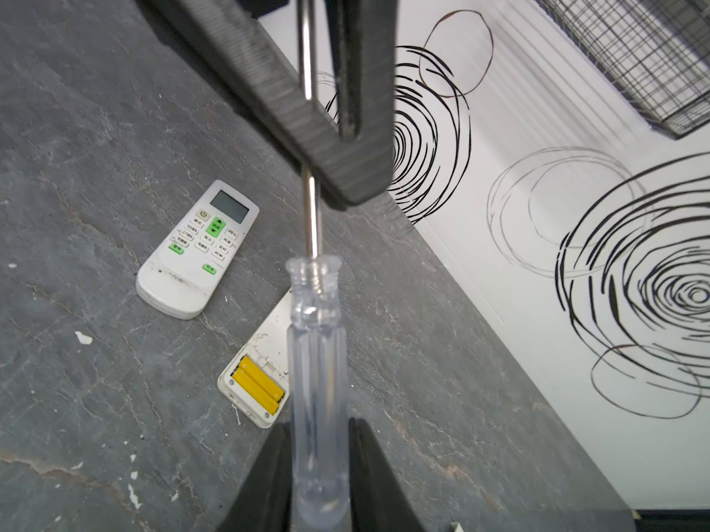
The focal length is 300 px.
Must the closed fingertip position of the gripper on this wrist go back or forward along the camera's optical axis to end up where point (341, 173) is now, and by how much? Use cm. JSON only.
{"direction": "back", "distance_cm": 1.7}

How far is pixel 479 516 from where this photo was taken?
0.331 m

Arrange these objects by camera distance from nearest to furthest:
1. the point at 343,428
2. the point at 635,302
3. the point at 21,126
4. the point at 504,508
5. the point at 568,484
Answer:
the point at 343,428 < the point at 21,126 < the point at 504,508 < the point at 568,484 < the point at 635,302

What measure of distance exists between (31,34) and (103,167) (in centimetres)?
16.5

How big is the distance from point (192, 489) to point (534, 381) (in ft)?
2.013

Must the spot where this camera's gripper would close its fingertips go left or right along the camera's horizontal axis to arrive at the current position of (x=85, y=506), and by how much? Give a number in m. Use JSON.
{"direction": "left", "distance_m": 0.135}

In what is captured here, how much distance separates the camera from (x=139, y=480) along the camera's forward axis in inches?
6.52

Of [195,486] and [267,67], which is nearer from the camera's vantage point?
[267,67]

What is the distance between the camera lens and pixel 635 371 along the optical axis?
53.5 centimetres

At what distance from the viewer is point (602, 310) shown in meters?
0.533

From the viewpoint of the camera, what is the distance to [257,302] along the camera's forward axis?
0.280 metres

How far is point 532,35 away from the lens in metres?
0.475

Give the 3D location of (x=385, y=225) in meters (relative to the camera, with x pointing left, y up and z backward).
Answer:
(-0.047, 0.064, -0.516)

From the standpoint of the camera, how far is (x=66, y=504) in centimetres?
14.1

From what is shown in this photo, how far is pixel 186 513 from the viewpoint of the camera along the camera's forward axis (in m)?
0.174

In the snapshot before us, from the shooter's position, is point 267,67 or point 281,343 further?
point 281,343

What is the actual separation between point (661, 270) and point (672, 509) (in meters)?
0.384

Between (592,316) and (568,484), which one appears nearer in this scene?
(568,484)

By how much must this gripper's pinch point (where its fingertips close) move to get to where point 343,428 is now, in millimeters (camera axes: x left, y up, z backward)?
(-9, 6, 8)

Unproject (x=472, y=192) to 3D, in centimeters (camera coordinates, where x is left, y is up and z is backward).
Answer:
(-20.9, 12.6, -57.3)

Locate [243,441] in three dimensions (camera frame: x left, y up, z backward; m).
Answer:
(0.084, -0.123, -0.215)

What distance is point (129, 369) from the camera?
0.188 m

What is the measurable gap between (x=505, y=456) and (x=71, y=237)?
0.520 meters

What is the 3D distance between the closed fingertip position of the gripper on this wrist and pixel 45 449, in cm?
17.3

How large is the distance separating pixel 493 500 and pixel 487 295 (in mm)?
331

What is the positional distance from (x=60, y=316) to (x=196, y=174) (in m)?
0.184

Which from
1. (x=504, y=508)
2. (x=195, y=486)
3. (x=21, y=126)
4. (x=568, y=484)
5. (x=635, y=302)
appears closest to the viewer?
(x=195, y=486)
